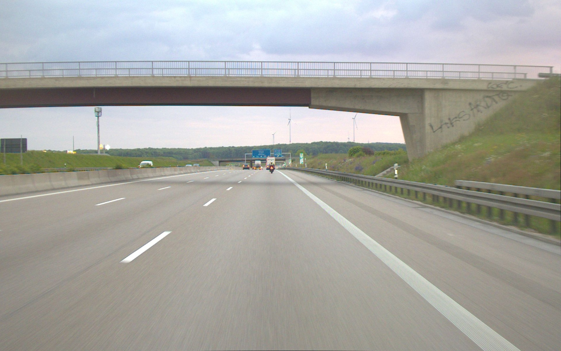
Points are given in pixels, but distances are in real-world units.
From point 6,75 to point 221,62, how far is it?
46.8 feet

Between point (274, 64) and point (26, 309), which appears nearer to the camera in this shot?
point (26, 309)

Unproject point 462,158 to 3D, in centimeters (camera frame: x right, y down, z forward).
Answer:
(903, -66, 4900)

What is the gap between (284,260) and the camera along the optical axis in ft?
49.3

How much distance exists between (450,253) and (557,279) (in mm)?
3633

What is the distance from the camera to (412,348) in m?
8.14

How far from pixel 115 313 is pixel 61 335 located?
4.04 ft

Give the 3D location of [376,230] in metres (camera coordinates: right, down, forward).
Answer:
(2.11, 1.25, 21.50)

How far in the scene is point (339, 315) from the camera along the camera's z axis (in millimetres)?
9814

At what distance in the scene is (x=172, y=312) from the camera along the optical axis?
9.88m

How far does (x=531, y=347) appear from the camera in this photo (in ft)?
26.9

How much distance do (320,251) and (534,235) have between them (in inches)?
224

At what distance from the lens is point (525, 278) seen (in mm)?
13129

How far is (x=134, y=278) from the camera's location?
1266 cm

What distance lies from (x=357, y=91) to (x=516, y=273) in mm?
54456

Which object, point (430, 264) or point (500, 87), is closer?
point (430, 264)

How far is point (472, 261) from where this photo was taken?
15.3 m

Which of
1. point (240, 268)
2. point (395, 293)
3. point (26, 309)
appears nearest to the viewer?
point (26, 309)

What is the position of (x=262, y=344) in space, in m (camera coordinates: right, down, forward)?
(-0.13, 1.41, 8.23)

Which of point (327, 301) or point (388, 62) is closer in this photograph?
point (327, 301)

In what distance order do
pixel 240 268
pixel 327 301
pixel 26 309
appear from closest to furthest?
pixel 26 309, pixel 327 301, pixel 240 268

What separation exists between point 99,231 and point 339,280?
9.01 metres

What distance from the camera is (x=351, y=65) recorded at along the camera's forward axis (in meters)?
66.4
